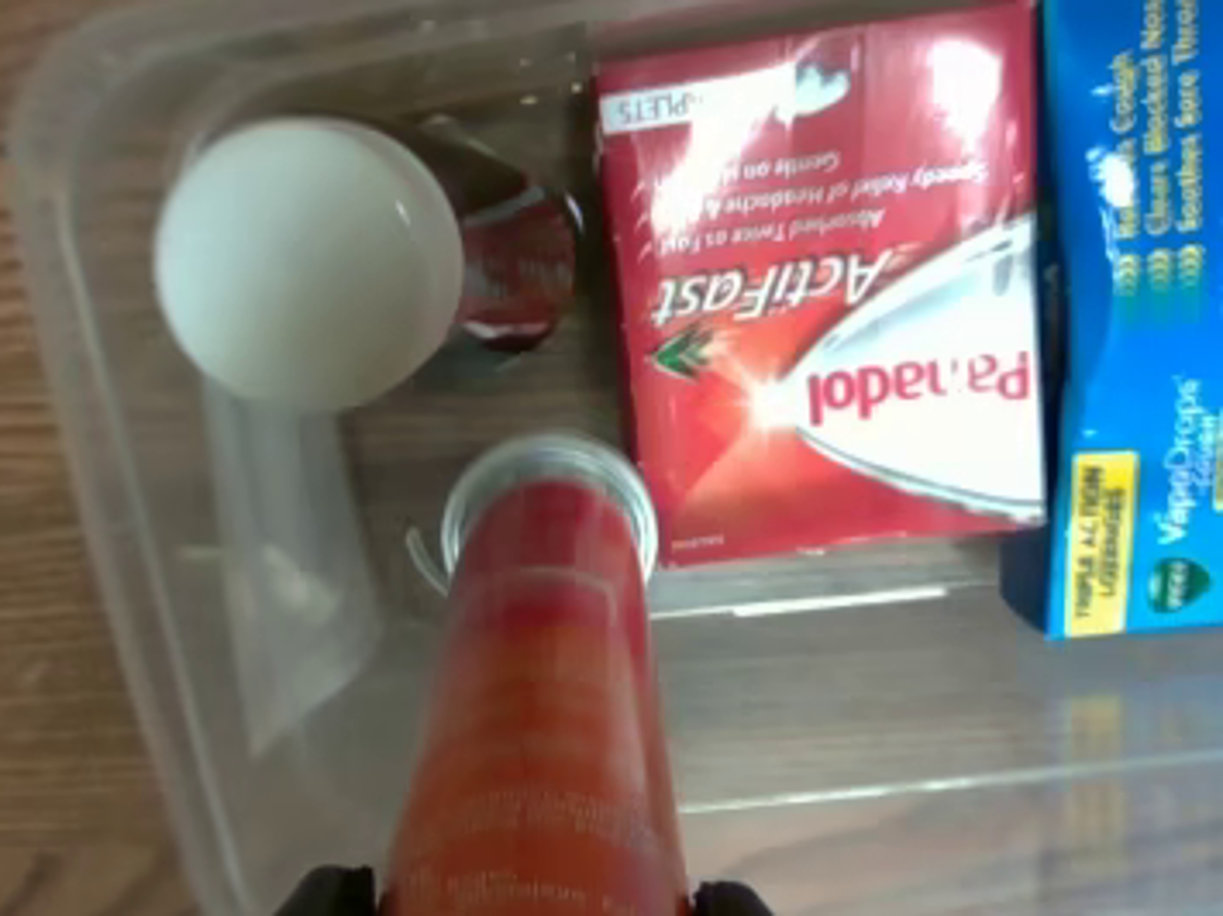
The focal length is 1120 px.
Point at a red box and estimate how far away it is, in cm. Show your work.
Pixel: (814, 153)
Opposite edges: (811, 36), (865, 539)
Apparent size = sqrt((865 - 811)**2 + (539 - 36)**2) = 506 px
True size ~ 8.5 cm
Depth = focal length * true size / apparent size = 1120 * 8.5 / 506 = 18.8 cm
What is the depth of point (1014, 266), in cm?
18.4
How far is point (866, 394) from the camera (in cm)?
19.4
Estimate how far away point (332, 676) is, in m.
0.254
